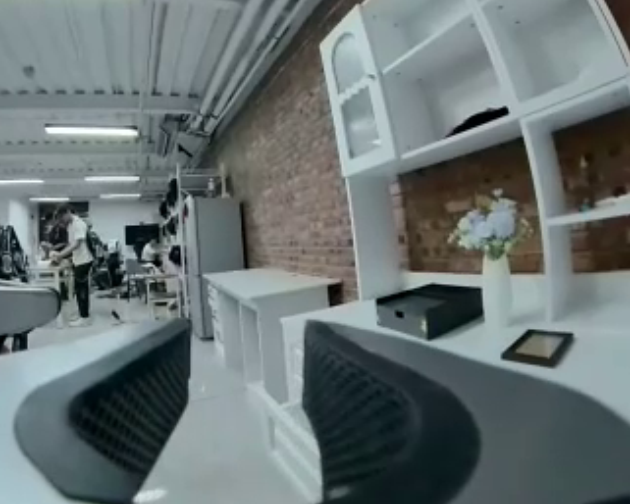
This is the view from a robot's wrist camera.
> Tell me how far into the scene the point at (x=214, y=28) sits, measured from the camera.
6 feet, roughly.
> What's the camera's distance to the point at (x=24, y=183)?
10 feet or so.
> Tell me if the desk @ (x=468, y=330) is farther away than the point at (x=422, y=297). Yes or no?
no
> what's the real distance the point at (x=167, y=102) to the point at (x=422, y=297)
Estimated: 11 feet.
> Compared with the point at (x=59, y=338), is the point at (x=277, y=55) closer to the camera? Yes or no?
yes
